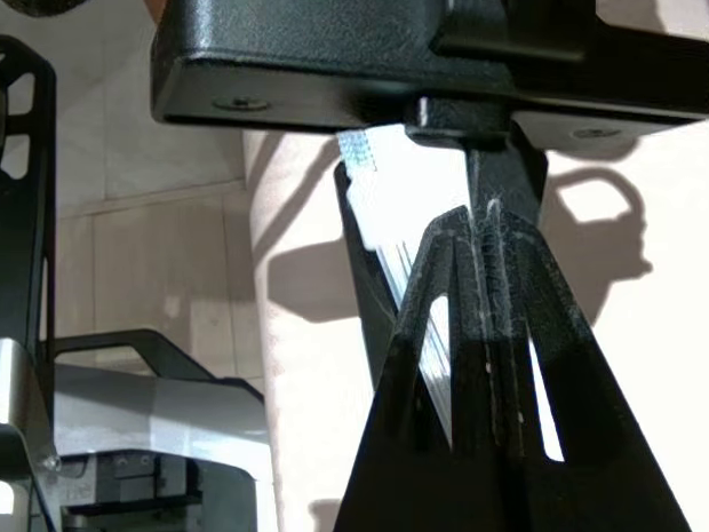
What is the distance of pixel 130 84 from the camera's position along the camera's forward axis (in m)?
1.365

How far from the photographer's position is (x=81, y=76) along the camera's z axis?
139.2cm

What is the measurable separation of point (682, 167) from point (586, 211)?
0.147 feet

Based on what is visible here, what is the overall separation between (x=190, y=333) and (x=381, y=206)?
1052mm

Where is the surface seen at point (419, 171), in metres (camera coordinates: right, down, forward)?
(0.012, -0.017, 0.133)

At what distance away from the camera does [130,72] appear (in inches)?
54.12

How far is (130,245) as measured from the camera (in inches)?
48.49

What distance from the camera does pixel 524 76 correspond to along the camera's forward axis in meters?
0.128

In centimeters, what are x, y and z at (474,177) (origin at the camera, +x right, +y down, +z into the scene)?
(2.2, -1.6, 13.1)

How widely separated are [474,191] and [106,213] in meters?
1.214

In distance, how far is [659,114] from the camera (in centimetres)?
14.4

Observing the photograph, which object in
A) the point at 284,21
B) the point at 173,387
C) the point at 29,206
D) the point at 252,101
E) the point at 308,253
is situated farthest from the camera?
the point at 173,387

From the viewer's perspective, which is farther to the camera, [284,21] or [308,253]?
[308,253]

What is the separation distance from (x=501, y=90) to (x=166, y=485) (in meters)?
0.795

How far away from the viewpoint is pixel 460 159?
0.132m

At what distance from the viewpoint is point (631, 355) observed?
0.875 feet

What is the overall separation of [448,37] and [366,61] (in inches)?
0.55

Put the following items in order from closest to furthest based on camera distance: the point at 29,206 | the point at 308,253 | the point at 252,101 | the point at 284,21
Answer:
1. the point at 284,21
2. the point at 252,101
3. the point at 308,253
4. the point at 29,206

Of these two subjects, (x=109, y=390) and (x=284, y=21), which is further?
(x=109, y=390)

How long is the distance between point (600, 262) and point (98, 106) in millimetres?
1240

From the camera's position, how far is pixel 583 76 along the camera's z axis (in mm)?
132

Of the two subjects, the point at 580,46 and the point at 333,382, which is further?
the point at 333,382

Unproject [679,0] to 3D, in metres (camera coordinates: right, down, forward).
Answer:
(0.148, -0.120, 0.318)
